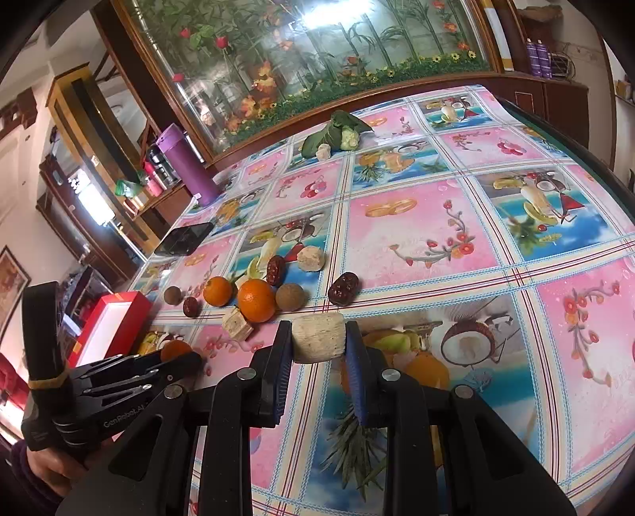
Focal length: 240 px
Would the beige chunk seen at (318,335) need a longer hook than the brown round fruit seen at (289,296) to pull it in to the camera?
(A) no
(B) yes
(A) no
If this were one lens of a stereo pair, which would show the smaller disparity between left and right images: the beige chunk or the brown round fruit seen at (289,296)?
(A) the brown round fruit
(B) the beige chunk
(A) the brown round fruit
